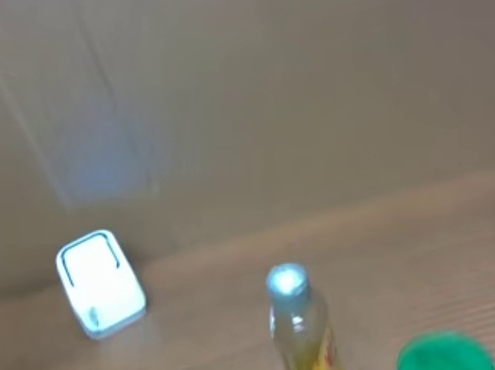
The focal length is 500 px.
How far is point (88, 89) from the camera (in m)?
0.676
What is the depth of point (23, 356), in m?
0.697
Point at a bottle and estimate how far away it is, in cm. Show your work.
Location: (298, 310)
Edges: (282, 356), (332, 341)
Apparent size = sqrt((332 - 282)**2 + (356 - 341)**2) = 52 px
Physical size ~ 4.1 cm
Depth = focal length * physical size / apparent size = 500 * 4.1 / 52 = 39.4 cm
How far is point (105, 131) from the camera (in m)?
0.707
